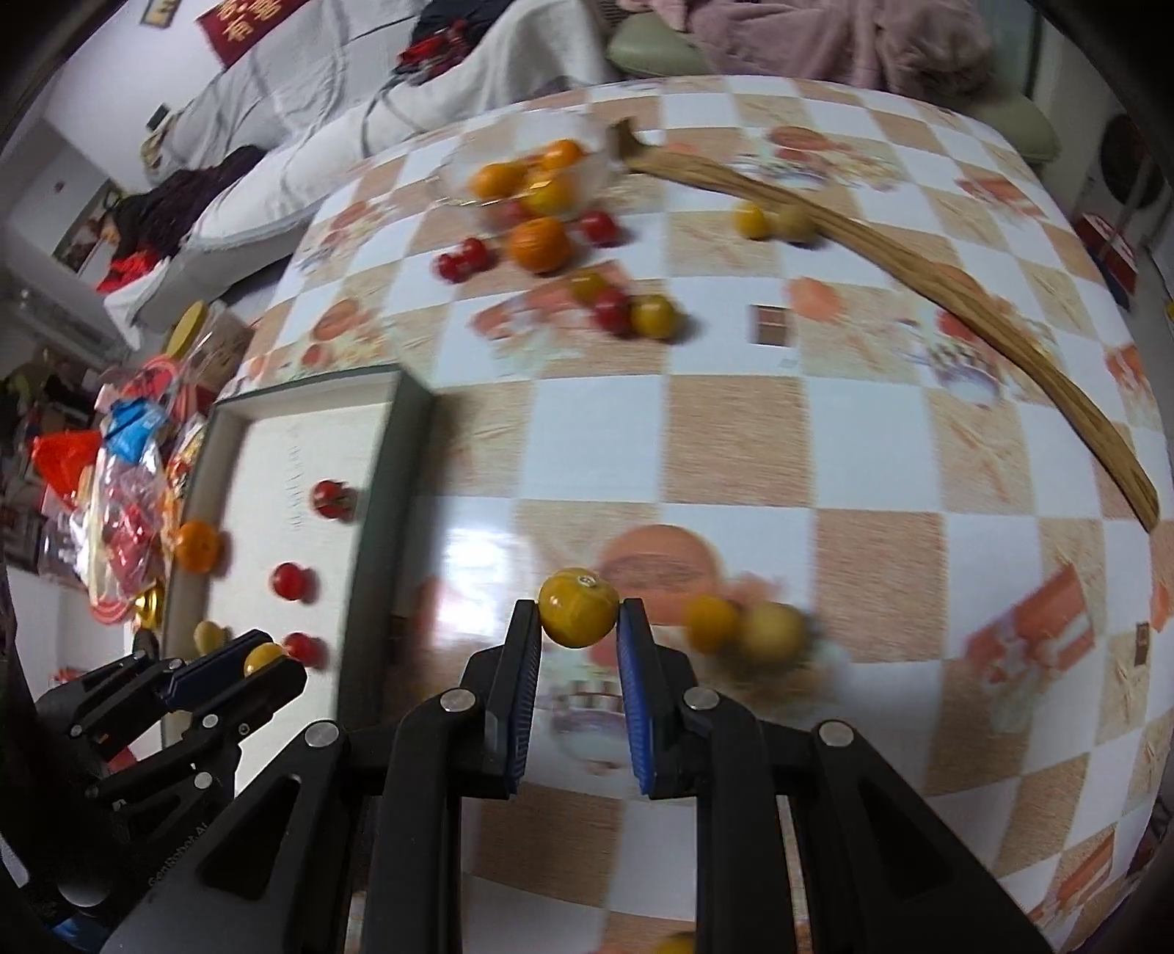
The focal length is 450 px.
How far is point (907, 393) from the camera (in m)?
0.169
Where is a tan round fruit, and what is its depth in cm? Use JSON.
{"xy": [776, 634], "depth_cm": 14.0}
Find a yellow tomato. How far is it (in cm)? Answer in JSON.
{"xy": [752, 223], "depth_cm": 20.5}
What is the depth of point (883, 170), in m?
0.207
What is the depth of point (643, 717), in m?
0.073
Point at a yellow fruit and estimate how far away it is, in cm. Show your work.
Position in the image: (577, 601)
Edges: (548, 579), (605, 636)
Size in the image = sqrt((605 - 548)^2 + (636 - 579)^2) = 81 px
Actual size: about 2.2 cm
Distance = focal length * actual size / size in the image = 450 * 2.2 / 81 = 12.2 cm
